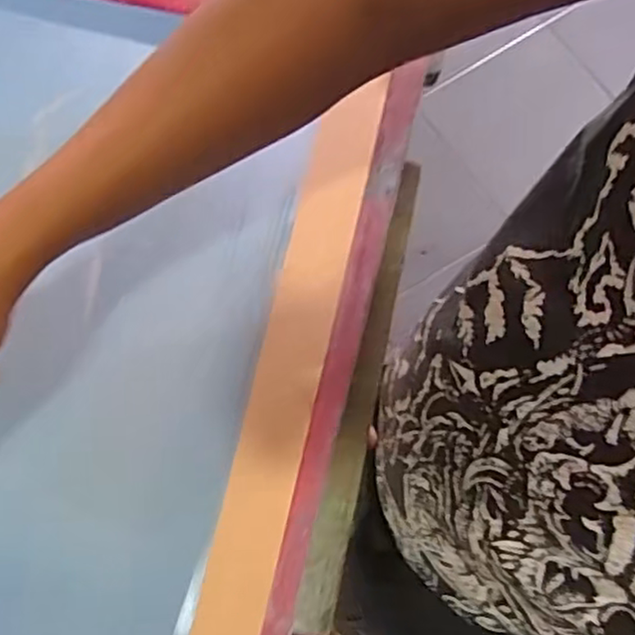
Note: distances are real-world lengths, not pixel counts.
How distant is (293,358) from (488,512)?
21.0 centimetres

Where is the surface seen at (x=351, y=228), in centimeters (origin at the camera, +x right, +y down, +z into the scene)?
(2.3, -6.6, 54.6)

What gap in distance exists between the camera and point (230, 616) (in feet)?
1.406

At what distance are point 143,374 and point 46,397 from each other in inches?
2.96

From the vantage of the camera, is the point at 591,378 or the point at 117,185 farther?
the point at 117,185

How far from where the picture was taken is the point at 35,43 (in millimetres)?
571

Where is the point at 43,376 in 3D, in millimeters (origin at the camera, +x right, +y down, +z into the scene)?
(-202, 45, 447)

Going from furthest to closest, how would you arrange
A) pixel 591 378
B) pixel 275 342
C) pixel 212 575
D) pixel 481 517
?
pixel 275 342 > pixel 212 575 > pixel 481 517 > pixel 591 378

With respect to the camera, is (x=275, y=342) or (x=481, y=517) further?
(x=275, y=342)

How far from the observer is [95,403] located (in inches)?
18.14

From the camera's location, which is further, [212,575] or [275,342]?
[275,342]

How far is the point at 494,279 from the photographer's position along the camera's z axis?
35.5 cm

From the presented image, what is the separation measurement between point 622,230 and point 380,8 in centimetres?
15.9

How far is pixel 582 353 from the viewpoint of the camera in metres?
0.283

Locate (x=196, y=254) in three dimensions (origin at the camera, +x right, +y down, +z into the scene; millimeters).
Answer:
(-99, -46, 518)

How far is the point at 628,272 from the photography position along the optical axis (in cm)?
27.5

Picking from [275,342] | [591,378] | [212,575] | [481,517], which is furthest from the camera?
[275,342]

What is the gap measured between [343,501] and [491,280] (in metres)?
0.220

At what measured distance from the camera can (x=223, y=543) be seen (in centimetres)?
44.8

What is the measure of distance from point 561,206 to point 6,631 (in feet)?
1.395

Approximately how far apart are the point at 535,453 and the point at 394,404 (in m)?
0.132

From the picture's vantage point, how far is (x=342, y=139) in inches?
21.99

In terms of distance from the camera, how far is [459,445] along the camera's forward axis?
0.344 meters
